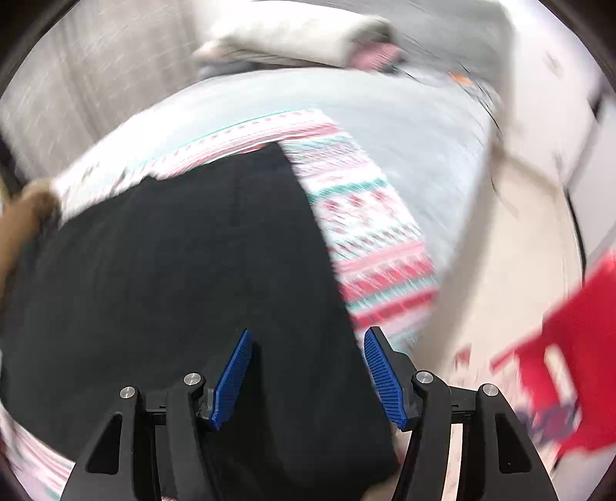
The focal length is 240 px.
How far back from the lens is pixel (x=231, y=164)? Tell me briefly.
=> 0.26 meters, roughly.
Could you figure out which of pixel (x=476, y=404) and pixel (x=262, y=207) is farther away? Answer in a sentence.
=> That's pixel (x=262, y=207).
Pixel (x=339, y=301) closer than 0.26 meters to the lens?
=> yep
What's the camera-distance offset of pixel (x=190, y=151) beyond pixel (x=131, y=306)? Tell me briefly.
=> Approximately 0.21 meters.
Determine whether pixel (x=217, y=222) is positioned at a distance of less than 0.49 meters from the camera.
=> yep
